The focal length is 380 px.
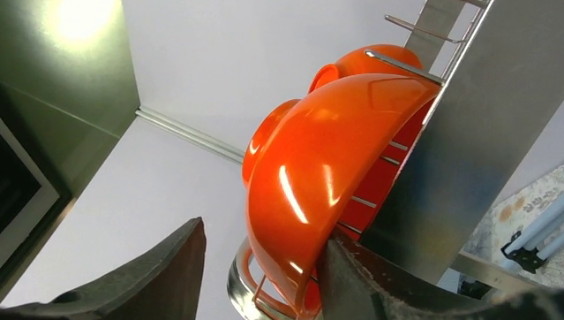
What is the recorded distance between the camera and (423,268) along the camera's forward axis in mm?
131

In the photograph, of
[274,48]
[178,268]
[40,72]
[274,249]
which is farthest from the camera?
[40,72]

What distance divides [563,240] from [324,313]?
61.0cm

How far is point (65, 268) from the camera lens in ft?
2.87

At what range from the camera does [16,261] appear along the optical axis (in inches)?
80.12

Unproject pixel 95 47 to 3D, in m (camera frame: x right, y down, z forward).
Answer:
(-0.533, -0.321, 1.073)

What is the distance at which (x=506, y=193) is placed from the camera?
0.81m

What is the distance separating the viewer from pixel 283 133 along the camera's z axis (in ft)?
0.45

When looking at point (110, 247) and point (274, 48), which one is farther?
point (110, 247)

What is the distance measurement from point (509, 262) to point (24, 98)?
173.6 centimetres

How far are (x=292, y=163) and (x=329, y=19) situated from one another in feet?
1.88

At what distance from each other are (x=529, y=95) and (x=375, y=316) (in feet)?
0.28

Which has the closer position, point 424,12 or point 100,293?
point 100,293

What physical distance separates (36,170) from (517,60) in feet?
8.14

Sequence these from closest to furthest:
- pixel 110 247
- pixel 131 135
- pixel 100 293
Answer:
pixel 100 293
pixel 110 247
pixel 131 135

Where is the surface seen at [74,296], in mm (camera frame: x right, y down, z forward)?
(-41, 27, 71)

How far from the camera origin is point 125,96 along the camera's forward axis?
1.21 metres

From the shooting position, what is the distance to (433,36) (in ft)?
1.09

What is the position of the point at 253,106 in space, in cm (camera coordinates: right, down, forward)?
(-6.8, -12.4, 89.6)

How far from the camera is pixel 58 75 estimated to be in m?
1.27

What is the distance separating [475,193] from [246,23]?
666 millimetres

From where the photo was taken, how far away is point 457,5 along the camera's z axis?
0.32 metres

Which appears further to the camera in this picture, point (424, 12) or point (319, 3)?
point (319, 3)
